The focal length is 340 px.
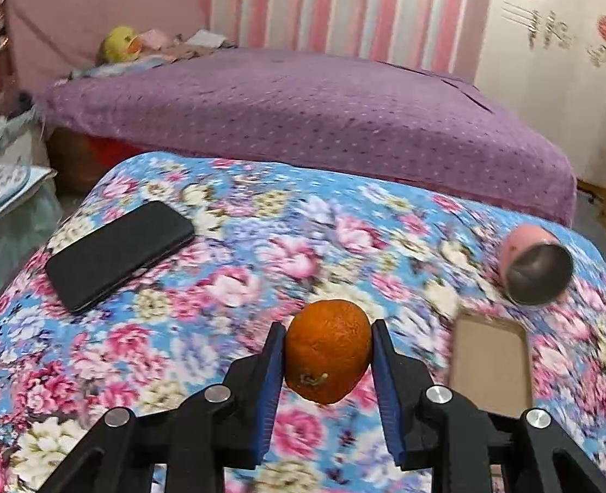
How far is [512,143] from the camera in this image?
853 millimetres

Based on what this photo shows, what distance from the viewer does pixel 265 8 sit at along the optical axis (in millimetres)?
2305

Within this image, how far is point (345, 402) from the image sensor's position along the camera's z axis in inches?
8.13

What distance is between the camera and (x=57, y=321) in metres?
0.224

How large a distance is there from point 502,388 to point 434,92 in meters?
1.355

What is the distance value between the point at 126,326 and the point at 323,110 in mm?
828

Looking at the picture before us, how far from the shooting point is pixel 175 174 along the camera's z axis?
417mm

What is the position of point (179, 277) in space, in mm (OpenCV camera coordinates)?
(-109, 26, 283)

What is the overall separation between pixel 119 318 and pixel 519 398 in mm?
319

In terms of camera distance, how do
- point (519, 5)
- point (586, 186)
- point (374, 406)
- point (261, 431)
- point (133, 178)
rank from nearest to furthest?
point (261, 431), point (374, 406), point (133, 178), point (519, 5), point (586, 186)

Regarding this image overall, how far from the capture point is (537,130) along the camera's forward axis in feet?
6.290

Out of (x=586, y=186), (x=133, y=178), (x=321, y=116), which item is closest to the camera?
(x=133, y=178)

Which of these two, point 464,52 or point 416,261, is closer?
point 416,261

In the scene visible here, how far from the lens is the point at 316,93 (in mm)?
956

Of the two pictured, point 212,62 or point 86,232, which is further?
point 212,62

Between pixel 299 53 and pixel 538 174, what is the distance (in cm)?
189.6

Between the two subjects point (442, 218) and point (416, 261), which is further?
point (442, 218)

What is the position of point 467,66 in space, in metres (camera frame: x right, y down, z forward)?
(1.186, -1.331, 2.002)

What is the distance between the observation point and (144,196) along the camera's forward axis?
0.368 m

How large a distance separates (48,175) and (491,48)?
7.867 feet

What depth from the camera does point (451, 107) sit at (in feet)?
3.428

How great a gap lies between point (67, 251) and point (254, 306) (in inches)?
7.65

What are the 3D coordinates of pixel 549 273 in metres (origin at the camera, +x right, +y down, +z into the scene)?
(0.255, 0.028, 0.282)
